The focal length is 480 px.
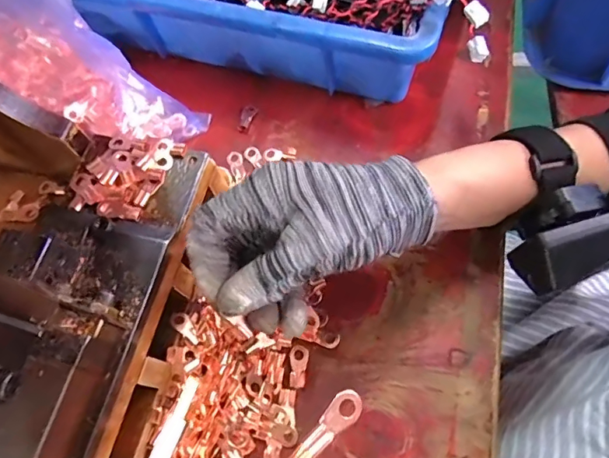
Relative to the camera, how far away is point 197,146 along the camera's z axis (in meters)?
0.374

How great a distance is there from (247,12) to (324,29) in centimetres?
5.5

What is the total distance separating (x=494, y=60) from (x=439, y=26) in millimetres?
102

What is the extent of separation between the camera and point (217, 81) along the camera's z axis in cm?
39.9

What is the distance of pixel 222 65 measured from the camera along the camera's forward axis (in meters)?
0.392

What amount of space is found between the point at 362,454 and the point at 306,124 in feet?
0.764

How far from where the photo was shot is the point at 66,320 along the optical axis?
0.730 feet

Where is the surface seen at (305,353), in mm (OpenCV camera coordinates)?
(1, 78, 299)

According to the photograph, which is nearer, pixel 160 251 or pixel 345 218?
pixel 345 218

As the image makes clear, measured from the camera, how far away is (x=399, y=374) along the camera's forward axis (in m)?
0.288

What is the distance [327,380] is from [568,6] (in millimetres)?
336

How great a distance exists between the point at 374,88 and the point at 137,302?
0.224m

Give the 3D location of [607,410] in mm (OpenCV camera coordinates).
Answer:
(195, 117, 304)

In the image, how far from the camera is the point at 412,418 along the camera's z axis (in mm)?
278

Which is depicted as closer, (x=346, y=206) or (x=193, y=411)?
(x=346, y=206)

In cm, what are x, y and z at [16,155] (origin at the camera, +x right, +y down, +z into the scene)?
(-20.6, -5.3, 34.4)

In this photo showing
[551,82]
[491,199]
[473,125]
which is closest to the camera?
[491,199]

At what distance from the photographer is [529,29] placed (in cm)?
41.9

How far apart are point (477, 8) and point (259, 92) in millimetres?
177

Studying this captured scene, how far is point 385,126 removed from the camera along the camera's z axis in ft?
1.181

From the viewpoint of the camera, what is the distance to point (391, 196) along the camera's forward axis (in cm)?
23.0

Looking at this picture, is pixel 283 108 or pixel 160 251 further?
pixel 283 108

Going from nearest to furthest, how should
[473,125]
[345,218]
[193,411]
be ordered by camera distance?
[345,218], [193,411], [473,125]
